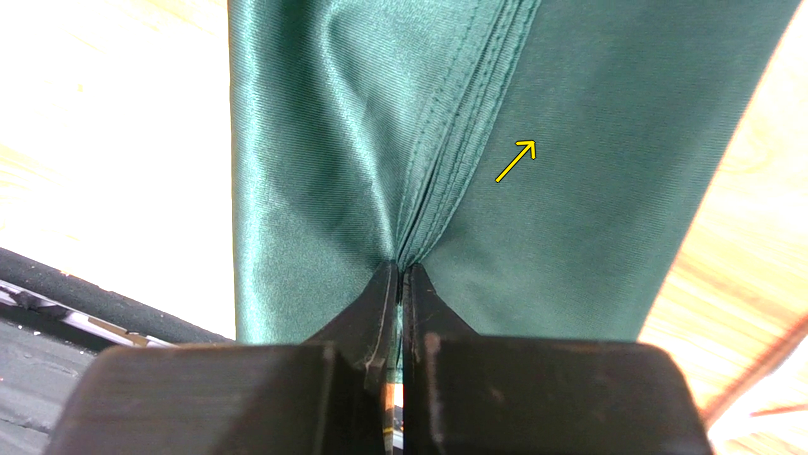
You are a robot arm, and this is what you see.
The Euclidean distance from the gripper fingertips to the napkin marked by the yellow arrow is 65 mm.
